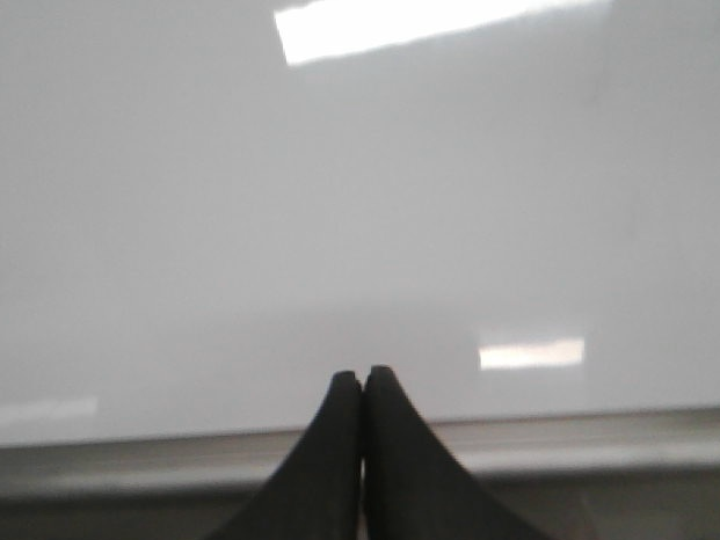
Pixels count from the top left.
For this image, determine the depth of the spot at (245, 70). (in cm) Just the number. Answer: 23.3
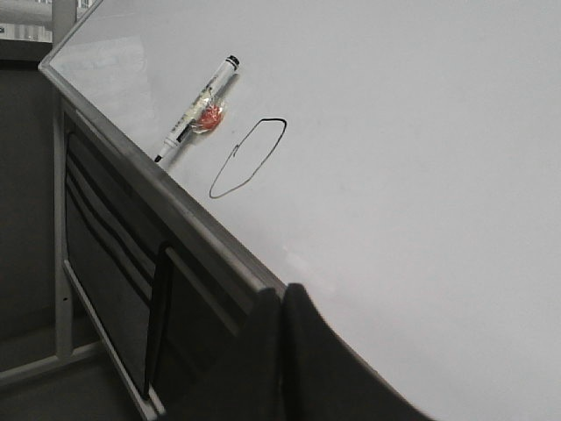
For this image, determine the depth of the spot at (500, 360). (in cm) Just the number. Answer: 23.6
